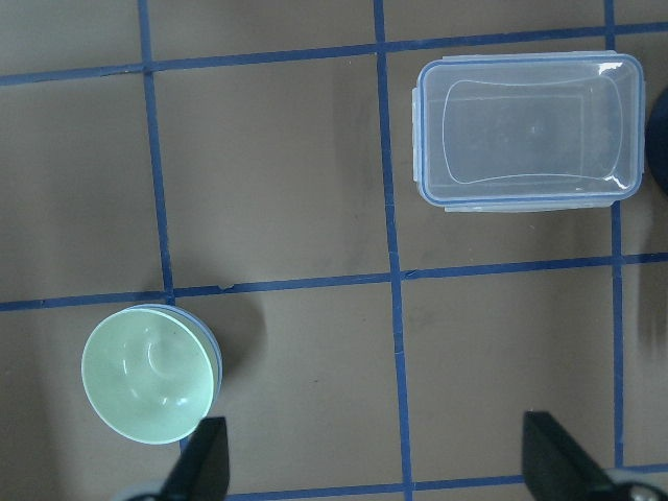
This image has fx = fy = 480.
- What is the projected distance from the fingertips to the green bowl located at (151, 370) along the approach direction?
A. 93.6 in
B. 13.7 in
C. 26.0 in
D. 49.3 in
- B
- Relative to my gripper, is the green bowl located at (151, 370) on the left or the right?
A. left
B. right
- A
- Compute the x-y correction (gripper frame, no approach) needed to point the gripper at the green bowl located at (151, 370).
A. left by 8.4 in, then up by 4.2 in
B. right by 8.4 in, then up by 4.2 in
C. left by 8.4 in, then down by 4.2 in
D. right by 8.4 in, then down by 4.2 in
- C
